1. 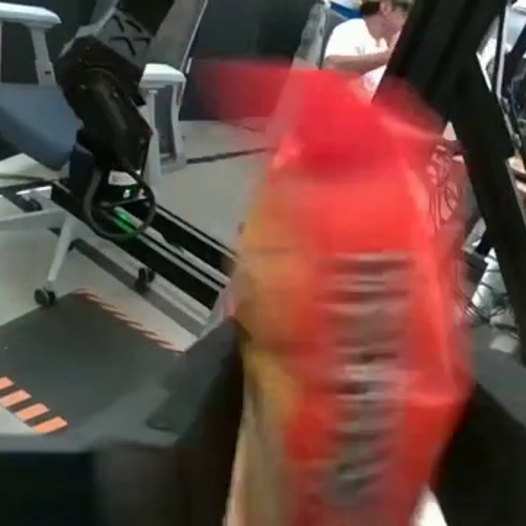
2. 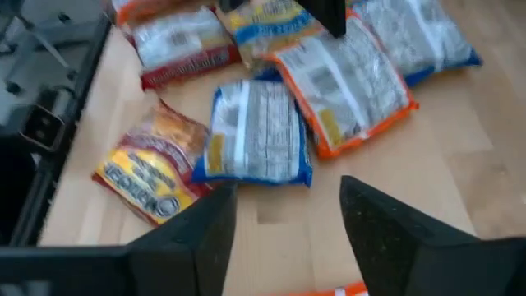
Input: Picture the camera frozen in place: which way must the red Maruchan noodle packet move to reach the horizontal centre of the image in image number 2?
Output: right
